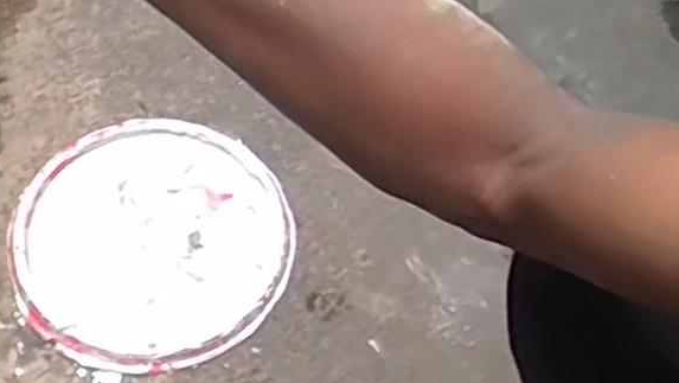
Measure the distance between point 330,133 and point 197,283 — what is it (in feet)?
1.651

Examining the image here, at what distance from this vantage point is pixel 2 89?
955 millimetres

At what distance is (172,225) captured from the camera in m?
0.866

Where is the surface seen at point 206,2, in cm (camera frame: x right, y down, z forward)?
(-5.0, -7.1, 29.2)

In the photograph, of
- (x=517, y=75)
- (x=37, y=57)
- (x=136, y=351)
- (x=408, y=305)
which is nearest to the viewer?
(x=517, y=75)

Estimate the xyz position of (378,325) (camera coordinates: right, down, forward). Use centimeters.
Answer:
(3.8, 13.9, 85.0)

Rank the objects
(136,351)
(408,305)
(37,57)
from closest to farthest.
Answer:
1. (136,351)
2. (408,305)
3. (37,57)

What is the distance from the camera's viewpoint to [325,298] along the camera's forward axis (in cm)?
86.0

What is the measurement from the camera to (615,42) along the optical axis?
1.125m

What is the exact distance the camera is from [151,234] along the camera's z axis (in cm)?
84.9

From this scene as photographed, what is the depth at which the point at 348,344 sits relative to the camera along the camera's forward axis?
33.14 inches

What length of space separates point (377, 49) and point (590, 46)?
903 millimetres

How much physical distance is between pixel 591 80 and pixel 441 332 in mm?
403

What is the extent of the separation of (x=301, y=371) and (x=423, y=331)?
134 millimetres

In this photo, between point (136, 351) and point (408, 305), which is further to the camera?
point (408, 305)

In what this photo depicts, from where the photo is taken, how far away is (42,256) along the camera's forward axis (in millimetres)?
825

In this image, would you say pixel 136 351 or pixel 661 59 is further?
pixel 661 59

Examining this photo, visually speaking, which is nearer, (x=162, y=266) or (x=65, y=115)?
(x=162, y=266)

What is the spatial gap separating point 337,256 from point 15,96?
44.7 cm

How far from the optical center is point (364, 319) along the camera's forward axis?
851 mm

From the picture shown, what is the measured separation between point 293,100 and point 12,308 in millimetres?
587

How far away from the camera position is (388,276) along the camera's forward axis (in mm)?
888

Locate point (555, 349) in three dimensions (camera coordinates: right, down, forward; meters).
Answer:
(0.127, 0.094, 0.504)
